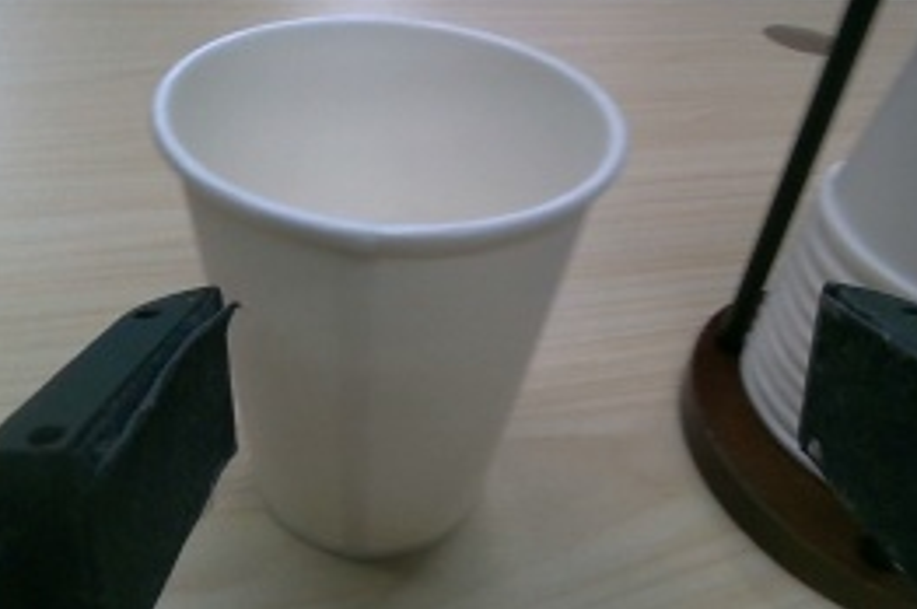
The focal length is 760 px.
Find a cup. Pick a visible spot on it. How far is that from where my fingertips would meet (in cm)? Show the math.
Where the fingertips would meet: at (510, 330), depth ≈ 11.4 cm
Cup: at (397, 148), depth ≈ 15.8 cm
Forward = object depth − fingertip depth = 15.8 − 11.4 = 4.4 cm
Right of the fingertips ≈ -2.0 cm
Down from the fingertips ≈ -3.5 cm
Distance = √(forward² + right² + down²) = √(4.4² + (-2.0)² + (-3.5)²) = 6.0 cm
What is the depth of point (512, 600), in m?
0.155
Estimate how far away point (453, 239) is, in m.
0.097
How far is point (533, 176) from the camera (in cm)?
14.7
